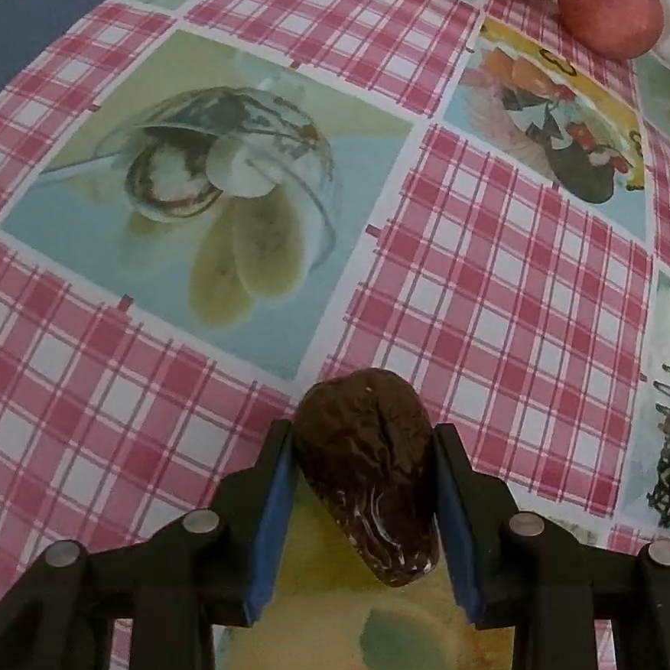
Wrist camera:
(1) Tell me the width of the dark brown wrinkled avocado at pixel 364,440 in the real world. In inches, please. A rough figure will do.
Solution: Around 1 inch across.
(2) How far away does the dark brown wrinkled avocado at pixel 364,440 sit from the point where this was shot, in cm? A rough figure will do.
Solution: Roughly 10 centimetres from the viewpoint.
